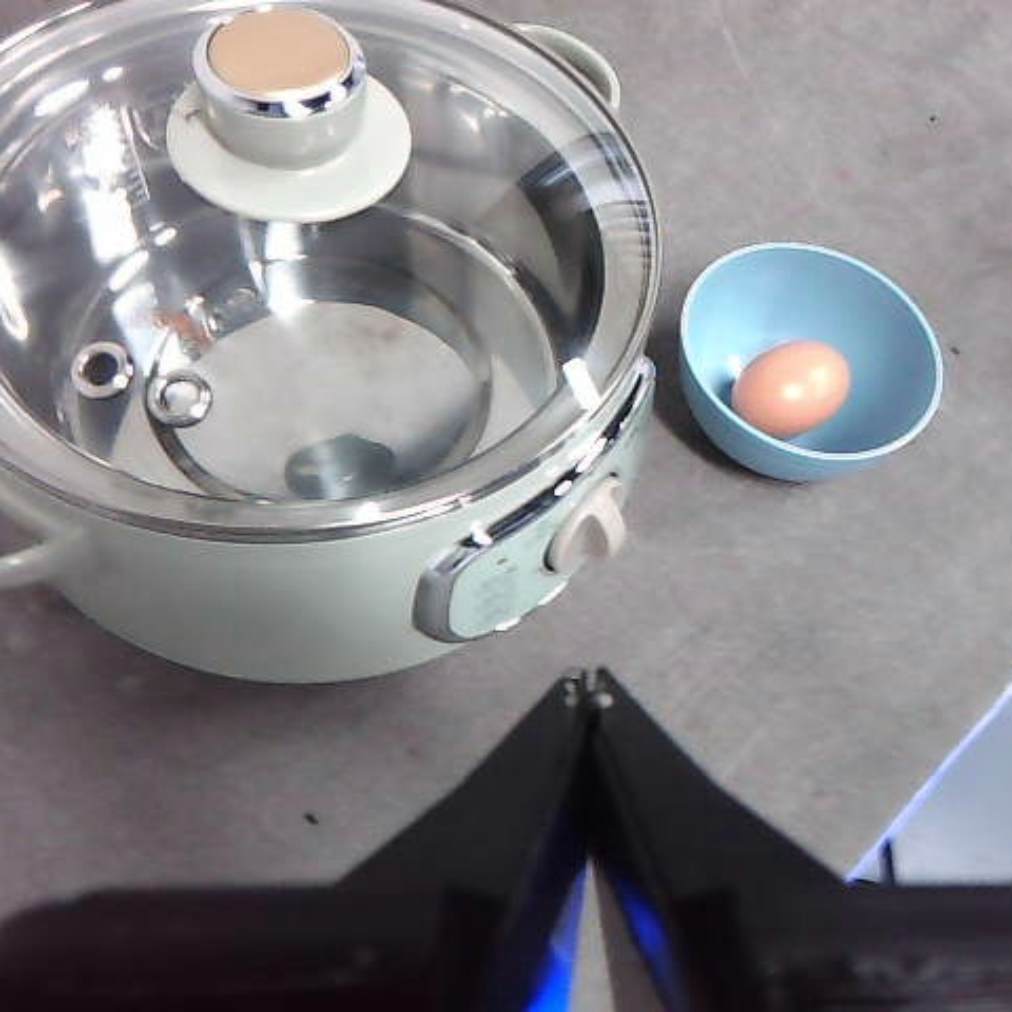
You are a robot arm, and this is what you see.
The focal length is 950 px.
Operator: Which way should the camera pan to bring the brown egg near <789, 391> to the centre of the view, right or left?
Robot: right
Operator: Turned a quarter turn counterclockwise, would the brown egg near <789, 391> sit above the lid near <207, 363> in the picture?
Robot: yes
Operator: Which half of the photo, right or left, would you crop off to get rid of the lid near <207, 363>?
Robot: left
